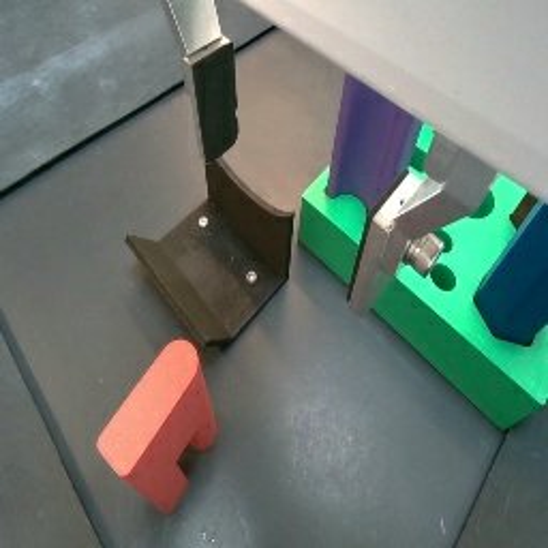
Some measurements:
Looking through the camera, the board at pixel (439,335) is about 11.0 inches away.
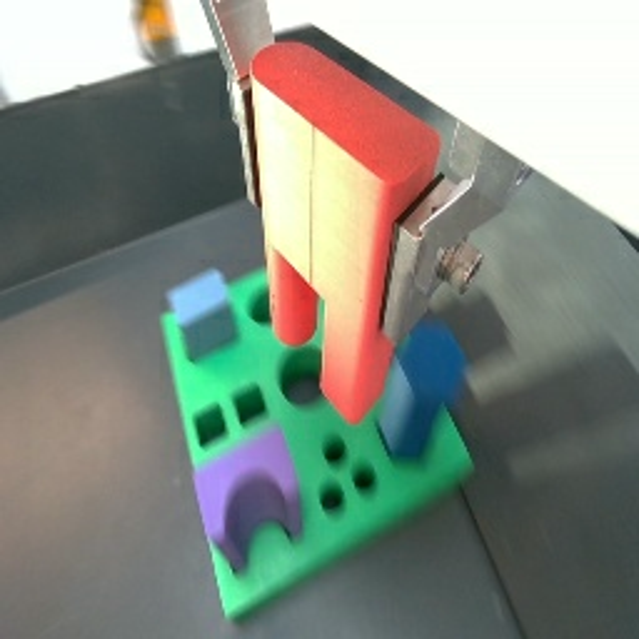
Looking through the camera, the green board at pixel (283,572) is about 12.1 inches away.
